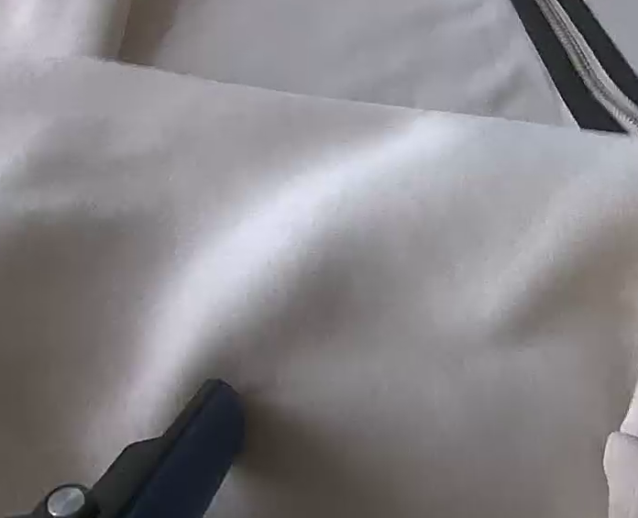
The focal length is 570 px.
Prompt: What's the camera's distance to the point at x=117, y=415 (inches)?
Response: 4.8 in from the camera.

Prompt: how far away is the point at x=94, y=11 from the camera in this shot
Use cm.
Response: That's 19.0 cm.

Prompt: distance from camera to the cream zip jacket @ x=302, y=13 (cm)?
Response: 20.1 cm from the camera.

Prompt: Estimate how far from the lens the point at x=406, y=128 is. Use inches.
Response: 6.3 in, roughly.

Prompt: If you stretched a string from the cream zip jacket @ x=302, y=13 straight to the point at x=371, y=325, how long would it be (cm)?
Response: approx 12.9 cm

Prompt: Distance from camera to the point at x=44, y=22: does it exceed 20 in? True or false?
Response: False.

